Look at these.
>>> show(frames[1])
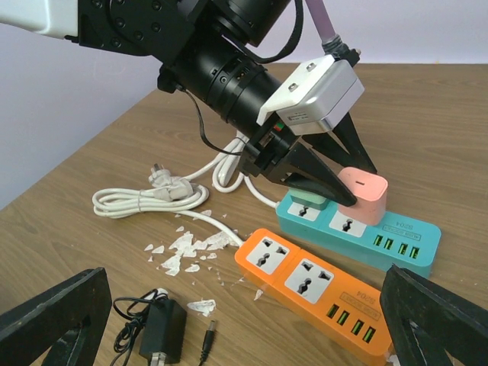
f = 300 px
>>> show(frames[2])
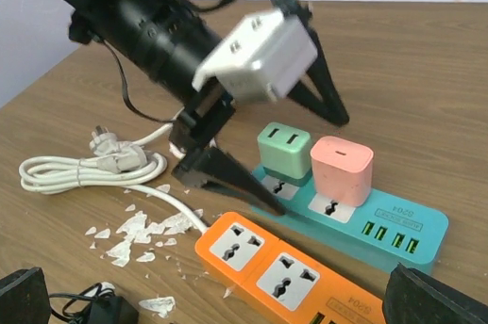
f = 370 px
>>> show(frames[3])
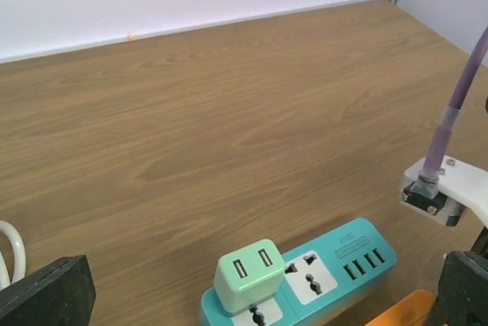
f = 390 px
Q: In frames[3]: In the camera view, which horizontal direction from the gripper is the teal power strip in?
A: right
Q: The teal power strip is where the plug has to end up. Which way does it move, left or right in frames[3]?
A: right
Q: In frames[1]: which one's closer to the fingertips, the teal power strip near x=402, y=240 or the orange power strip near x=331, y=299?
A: orange power strip
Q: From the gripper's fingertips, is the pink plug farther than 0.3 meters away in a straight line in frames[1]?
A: No
